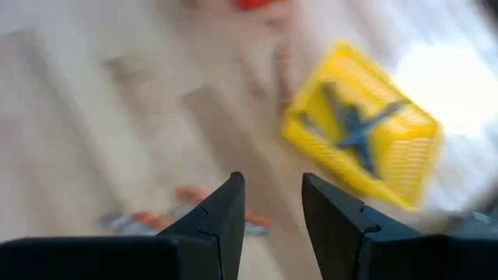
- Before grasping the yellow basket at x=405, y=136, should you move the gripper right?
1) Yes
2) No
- 1
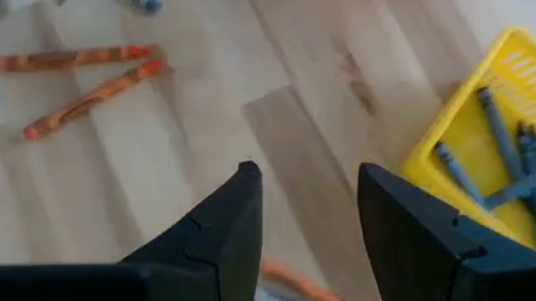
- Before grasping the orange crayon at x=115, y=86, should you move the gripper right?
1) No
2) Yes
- 1
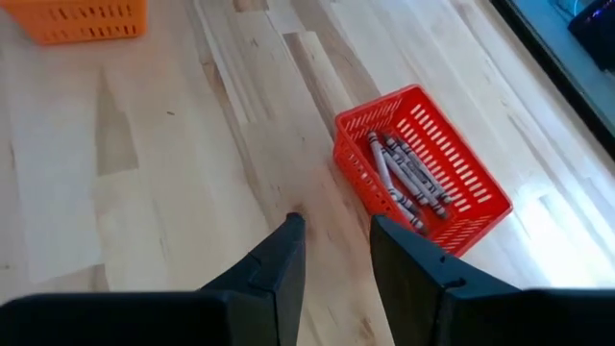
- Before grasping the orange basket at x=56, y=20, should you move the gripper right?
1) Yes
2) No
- 2
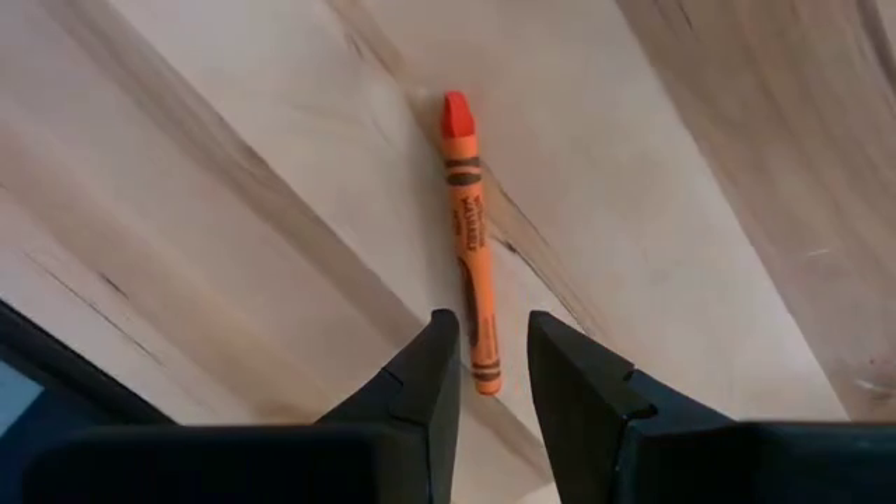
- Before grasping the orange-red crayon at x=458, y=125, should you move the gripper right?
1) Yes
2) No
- 2
